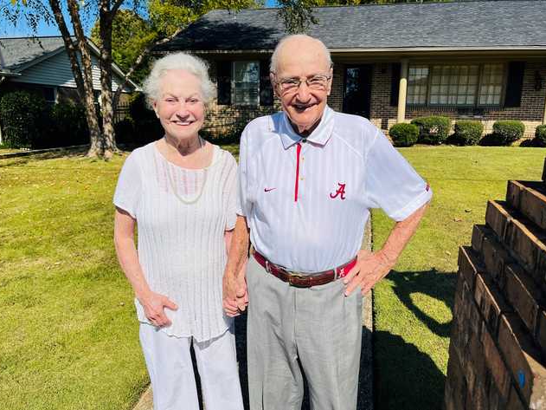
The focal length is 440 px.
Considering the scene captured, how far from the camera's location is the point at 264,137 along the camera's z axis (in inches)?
76.9

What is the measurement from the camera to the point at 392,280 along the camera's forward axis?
15.1 ft

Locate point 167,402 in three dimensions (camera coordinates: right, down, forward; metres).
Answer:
(-0.54, 1.02, 2.24)

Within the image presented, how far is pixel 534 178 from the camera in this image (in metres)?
8.87

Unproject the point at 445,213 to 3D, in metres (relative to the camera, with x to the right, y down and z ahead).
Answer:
(2.65, 0.13, 6.71)

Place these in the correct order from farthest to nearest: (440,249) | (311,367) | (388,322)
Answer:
(440,249)
(388,322)
(311,367)

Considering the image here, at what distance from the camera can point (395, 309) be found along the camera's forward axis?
4.01 metres

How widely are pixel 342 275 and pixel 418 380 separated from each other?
5.27 ft

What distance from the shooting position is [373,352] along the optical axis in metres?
3.39

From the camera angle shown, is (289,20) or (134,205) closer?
(134,205)

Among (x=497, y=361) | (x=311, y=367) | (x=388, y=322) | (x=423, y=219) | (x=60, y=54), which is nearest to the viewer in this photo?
(x=497, y=361)

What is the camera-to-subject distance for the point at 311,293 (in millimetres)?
1937

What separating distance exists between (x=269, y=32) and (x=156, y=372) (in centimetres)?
1787

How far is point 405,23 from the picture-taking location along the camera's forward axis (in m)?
17.1

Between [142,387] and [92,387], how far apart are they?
358 mm

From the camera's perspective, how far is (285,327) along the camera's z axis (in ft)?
6.63

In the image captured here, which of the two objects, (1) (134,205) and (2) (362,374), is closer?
(1) (134,205)

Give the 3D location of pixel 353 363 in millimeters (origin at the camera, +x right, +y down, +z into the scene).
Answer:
(378, 744, 2047)

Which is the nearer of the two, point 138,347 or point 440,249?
point 138,347

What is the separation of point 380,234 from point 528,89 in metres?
13.3

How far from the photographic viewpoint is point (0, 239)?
624 centimetres

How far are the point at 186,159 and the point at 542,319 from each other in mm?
1583

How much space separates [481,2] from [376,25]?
470cm
